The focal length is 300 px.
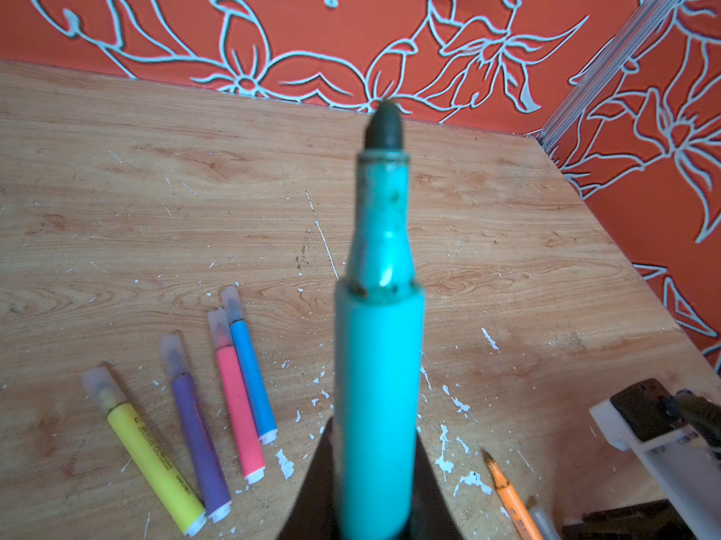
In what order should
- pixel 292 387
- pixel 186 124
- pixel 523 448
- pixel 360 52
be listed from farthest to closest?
pixel 360 52
pixel 186 124
pixel 523 448
pixel 292 387

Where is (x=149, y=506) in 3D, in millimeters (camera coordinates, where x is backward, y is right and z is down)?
(-215, -145, 151)

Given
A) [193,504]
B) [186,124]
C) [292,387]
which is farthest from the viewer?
[186,124]

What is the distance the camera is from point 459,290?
393mm

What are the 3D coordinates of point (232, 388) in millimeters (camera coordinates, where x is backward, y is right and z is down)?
(-252, -104, 90)

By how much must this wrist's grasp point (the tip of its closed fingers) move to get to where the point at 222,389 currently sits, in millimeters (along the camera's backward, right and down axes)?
(-165, -116, 46)

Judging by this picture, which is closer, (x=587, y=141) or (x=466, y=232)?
(x=466, y=232)

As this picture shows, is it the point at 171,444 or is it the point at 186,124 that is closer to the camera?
the point at 171,444

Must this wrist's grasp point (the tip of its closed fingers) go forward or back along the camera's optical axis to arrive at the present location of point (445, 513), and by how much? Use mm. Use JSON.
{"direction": "back", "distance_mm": 31}

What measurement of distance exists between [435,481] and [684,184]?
2.448 ft

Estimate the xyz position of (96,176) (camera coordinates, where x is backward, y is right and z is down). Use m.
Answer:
(-0.331, -0.289, -0.096)

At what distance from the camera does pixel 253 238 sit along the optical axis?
1.137ft

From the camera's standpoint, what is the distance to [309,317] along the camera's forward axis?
0.317 metres

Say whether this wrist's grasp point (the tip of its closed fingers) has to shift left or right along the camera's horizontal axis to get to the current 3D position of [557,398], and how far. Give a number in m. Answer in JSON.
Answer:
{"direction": "right", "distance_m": 0.225}

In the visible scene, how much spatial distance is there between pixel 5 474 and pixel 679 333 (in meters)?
0.782

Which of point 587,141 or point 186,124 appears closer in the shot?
point 186,124

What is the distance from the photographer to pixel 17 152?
1.047 ft

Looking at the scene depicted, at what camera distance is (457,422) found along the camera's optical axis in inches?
11.99

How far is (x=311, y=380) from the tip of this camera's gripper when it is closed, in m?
0.201

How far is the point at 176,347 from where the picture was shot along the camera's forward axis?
0.855 ft

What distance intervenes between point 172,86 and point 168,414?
0.430 metres

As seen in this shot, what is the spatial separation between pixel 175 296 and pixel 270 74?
0.383 m

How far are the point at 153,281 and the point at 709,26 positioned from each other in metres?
0.888

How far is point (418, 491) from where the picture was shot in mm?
71

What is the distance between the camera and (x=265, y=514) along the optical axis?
0.751 ft

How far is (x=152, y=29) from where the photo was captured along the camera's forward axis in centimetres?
41.0

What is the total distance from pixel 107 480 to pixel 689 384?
26.12 inches
